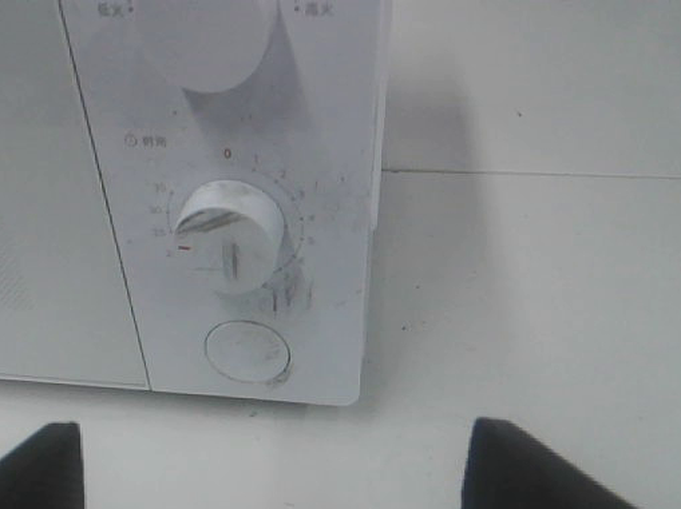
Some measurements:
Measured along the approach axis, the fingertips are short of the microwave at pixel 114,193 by 0.133 m.
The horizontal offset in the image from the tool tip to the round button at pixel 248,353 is 0.007 m left.
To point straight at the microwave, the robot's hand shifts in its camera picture up.
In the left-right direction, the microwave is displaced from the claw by 0.053 m left.
